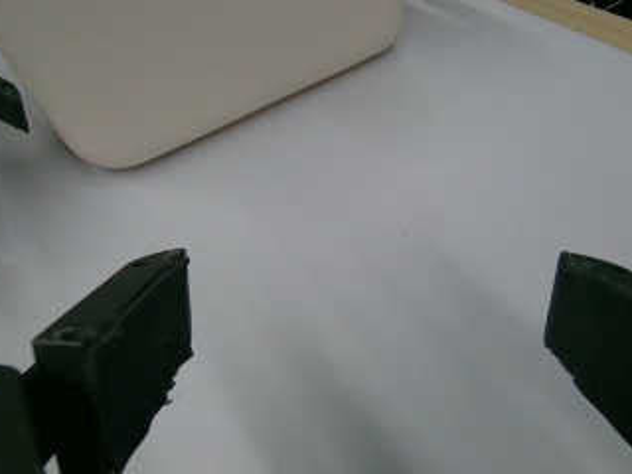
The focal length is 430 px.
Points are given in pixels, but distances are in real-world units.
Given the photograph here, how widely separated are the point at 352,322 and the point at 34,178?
8.36 inches

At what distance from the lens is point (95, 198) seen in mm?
248

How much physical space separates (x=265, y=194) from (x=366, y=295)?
8.4cm

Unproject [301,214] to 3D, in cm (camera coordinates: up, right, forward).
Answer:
(1.2, -0.8, 22.9)

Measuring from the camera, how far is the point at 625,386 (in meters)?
0.073

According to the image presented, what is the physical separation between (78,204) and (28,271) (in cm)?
4.6

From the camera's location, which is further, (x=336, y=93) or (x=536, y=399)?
(x=336, y=93)

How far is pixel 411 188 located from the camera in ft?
0.773

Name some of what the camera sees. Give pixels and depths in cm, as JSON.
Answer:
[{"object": "bin", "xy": [184, 68], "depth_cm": 22.9}]

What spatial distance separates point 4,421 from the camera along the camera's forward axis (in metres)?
0.054

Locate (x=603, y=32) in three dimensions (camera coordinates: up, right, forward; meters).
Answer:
(0.157, 0.220, 0.321)

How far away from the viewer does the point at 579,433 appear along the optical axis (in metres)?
0.155

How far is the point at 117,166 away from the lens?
24.9cm

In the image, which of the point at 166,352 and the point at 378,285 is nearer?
the point at 166,352

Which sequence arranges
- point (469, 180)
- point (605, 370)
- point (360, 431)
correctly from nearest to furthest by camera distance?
1. point (605, 370)
2. point (360, 431)
3. point (469, 180)

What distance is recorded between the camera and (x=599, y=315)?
0.078m

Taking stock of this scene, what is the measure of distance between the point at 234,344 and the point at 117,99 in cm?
13.9

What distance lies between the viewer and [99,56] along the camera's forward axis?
203 millimetres
